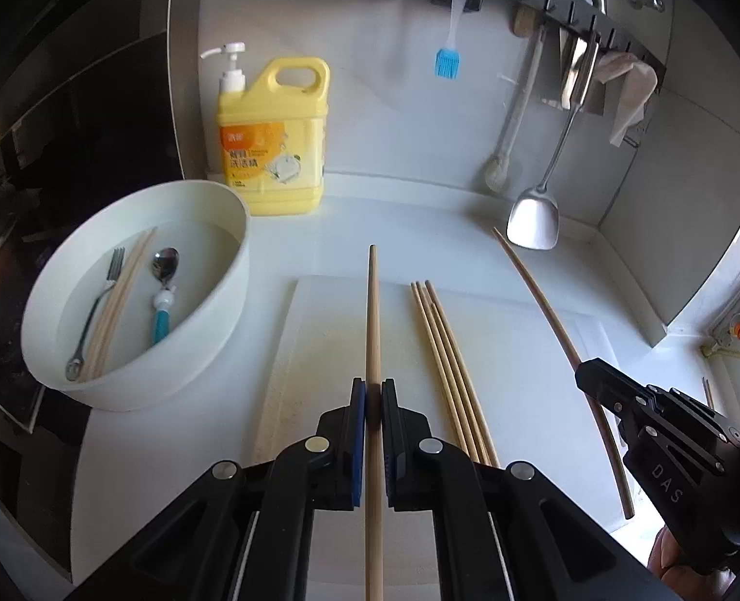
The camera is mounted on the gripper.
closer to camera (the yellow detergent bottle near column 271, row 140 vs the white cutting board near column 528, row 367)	The white cutting board.
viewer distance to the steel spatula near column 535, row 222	38.8 cm.
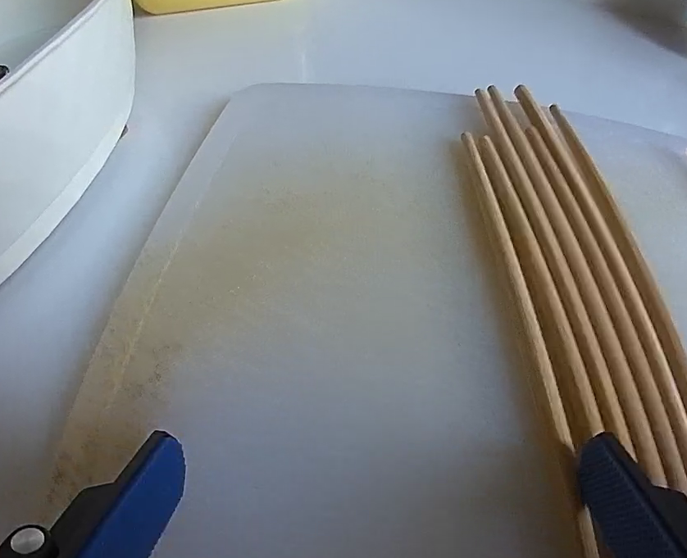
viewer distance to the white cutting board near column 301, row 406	13.0 cm.
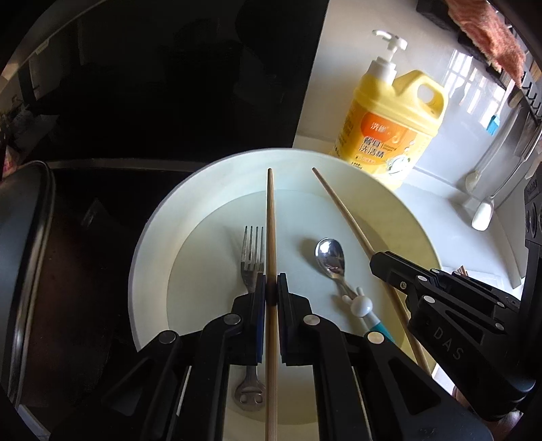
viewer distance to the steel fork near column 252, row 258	20.1 cm.
